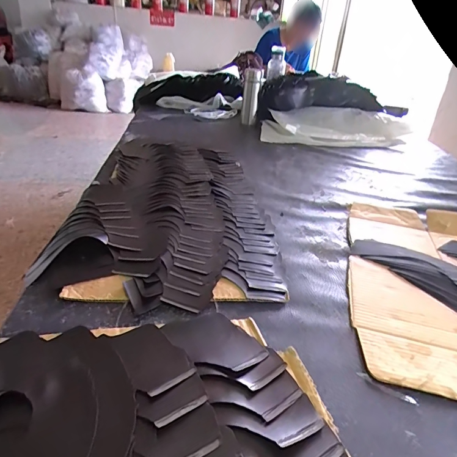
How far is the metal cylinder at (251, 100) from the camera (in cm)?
129.4
